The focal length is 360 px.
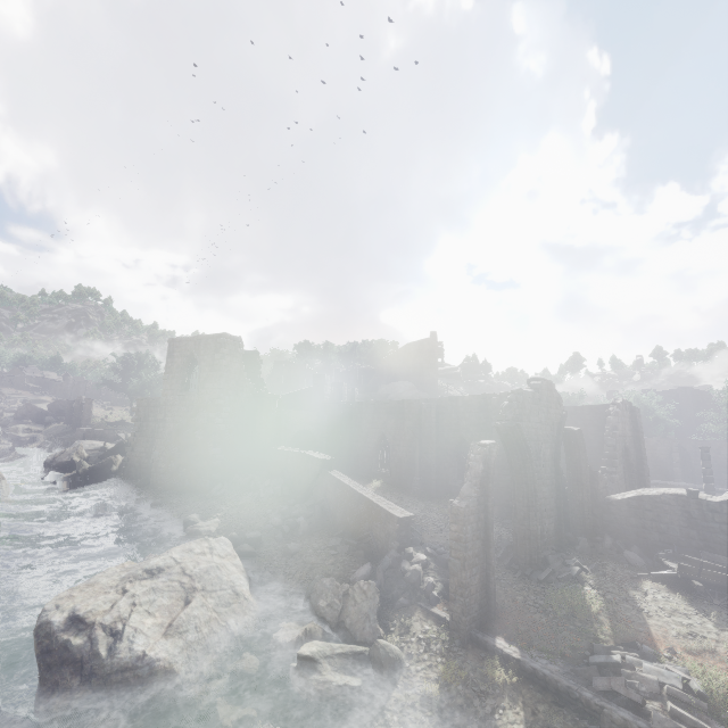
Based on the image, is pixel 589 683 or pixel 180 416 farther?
pixel 180 416

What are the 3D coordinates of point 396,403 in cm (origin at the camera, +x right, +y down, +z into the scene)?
(262, 317, 2944)

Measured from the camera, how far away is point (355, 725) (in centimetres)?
888

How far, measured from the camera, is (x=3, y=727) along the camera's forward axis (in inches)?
317

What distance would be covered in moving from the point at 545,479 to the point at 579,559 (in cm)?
325

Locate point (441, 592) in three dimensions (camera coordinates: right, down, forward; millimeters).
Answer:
(2786, 8155, 13016)

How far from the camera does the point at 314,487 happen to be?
20.3 m

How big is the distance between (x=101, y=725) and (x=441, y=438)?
21.1 meters

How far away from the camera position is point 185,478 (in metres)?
25.7

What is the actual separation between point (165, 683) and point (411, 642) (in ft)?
22.1

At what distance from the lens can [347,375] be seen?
73.6m

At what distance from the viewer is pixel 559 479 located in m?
16.0

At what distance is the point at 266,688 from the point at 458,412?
18.4m

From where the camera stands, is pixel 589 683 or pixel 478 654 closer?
pixel 589 683

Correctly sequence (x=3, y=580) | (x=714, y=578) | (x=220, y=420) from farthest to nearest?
(x=220, y=420) > (x=3, y=580) > (x=714, y=578)

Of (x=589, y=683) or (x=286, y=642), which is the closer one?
(x=589, y=683)

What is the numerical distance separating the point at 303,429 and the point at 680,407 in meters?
51.4

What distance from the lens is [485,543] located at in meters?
11.9

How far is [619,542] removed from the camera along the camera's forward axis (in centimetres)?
1692

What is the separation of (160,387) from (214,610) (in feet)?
187

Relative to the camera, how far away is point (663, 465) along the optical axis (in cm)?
3909

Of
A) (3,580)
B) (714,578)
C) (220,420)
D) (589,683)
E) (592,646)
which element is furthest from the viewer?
(220,420)

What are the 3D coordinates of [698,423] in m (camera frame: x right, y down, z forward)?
(43.69, 7.79, 47.47)
